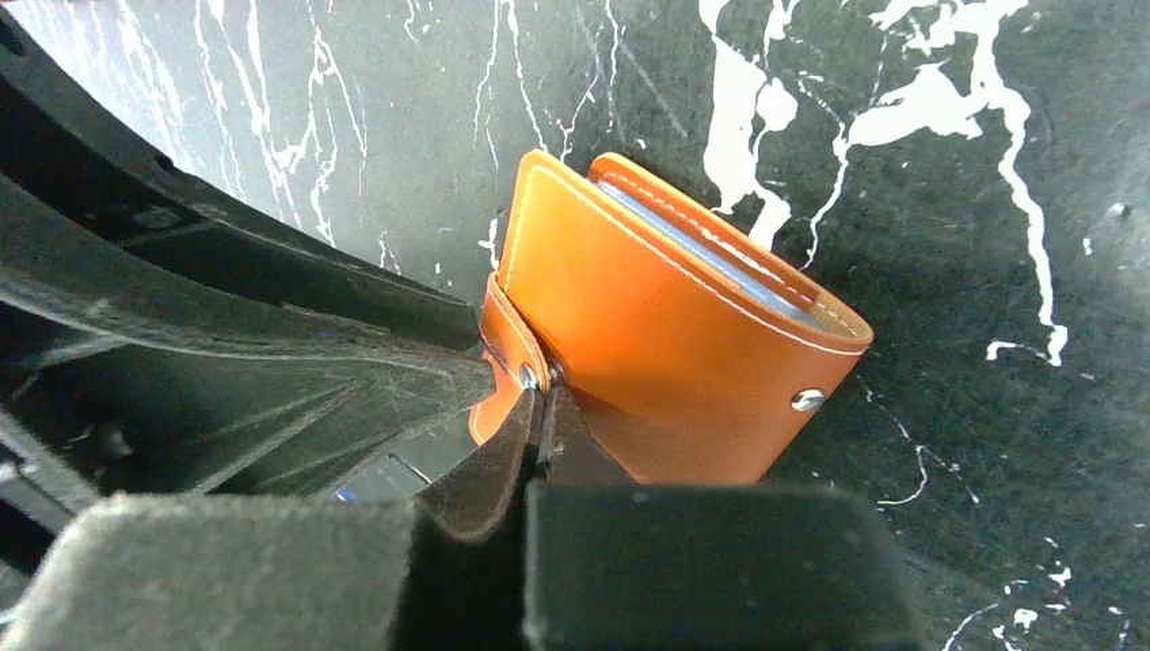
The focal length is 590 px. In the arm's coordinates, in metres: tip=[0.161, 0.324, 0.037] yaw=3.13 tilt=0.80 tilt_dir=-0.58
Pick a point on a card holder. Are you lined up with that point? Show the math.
Card holder: pixel (700, 342)
Where the gripper would land if it went straight down: (602, 364)
Offset right in the image ≈ 0.038 m
Offset up in the image ≈ 0.027 m
Image right, in the arm's axes = (cos(yaw), sin(yaw)) = (cos(3.13), sin(3.13)) = (-1.000, 0.012)
Image up, in the arm's axes = (-sin(yaw), cos(yaw)) = (-0.012, -1.000)
Move = offset right × image right + offset up × image up = 0.038 × (-1.000, 0.012) + 0.027 × (-0.012, -1.000) = (-0.038, -0.027) m
Target = tip + move = (0.161, 0.324) + (-0.038, -0.027) = (0.123, 0.297) m
Length of the move = √((-0.038)² + (-0.027)²) = 0.047 m
Lined up (within 0.02 m)? 0.047 ≥ 0.02, so no
